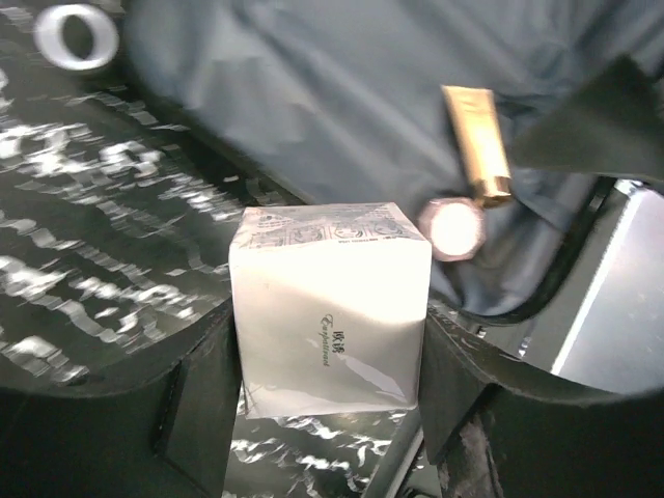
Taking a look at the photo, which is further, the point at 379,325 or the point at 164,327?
the point at 164,327

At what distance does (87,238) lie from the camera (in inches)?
14.00

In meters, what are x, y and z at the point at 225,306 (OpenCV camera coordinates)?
(-0.034, 0.017, 0.129)

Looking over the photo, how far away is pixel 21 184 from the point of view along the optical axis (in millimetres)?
339

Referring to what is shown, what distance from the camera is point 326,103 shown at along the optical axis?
395 millimetres

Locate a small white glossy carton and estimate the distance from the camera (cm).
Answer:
(330, 322), 11.8 cm

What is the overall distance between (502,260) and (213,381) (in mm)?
368

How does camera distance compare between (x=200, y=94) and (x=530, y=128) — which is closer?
(x=530, y=128)

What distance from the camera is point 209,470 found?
0.102 m

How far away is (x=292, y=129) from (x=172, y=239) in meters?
0.152

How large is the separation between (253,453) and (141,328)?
0.557 ft

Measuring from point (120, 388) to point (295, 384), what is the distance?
2.67 inches

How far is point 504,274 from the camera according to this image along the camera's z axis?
39.0 centimetres

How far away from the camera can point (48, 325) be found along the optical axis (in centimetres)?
35.1

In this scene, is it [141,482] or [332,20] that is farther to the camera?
[332,20]

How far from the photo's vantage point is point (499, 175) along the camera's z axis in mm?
392

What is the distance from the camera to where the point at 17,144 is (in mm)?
337

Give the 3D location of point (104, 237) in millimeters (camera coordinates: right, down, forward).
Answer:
(-205, -14, 360)
